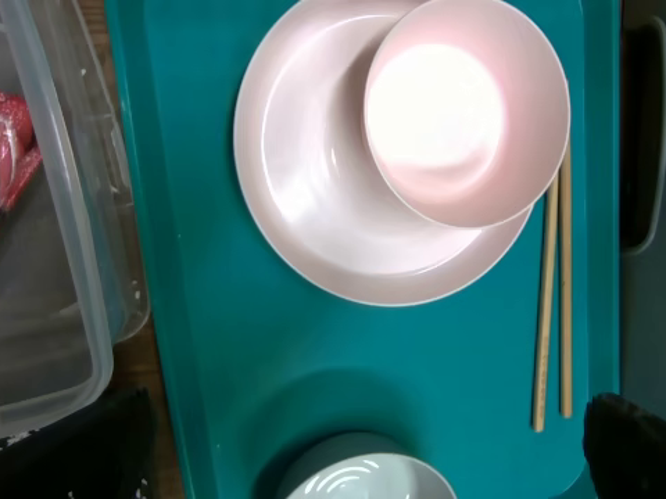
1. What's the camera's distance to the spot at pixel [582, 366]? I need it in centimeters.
31.9cm
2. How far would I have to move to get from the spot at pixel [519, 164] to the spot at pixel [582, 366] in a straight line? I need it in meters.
0.167m
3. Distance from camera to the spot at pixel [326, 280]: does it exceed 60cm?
No
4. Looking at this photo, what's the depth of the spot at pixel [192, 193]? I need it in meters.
0.258m
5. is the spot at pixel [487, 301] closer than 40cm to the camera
Yes
